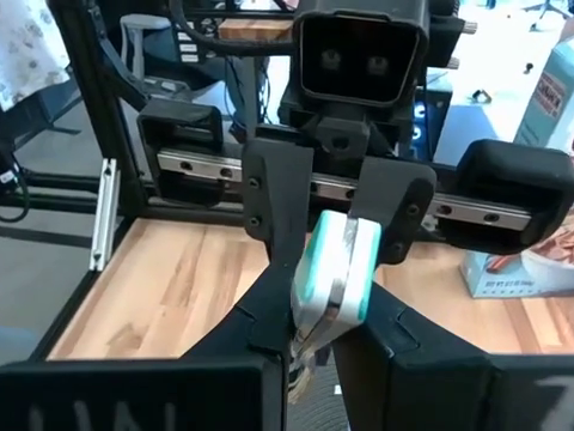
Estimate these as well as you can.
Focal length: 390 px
1. Which object lies further away from the lens, the surface at <395, 102> or the surface at <117, 319>? Tell me briefly.
Looks like the surface at <117, 319>.
2. Camera-to-surface at <524, 293> range? Round it. Answer in a sentence.
Its depth is about 48 cm.
3. In this picture, how far from the camera is the surface at <573, 290>? Round it. Tell me briefly.
Around 48 cm.
4. Figure out whether the surface at <472, 334> or the surface at <40, 176> is nearer the camera. Tell me briefly.
Should be the surface at <472, 334>.
5. What's the range from the camera to the surface at <36, 313>? Round it. Answer in a sentence.
It's 52 cm away.
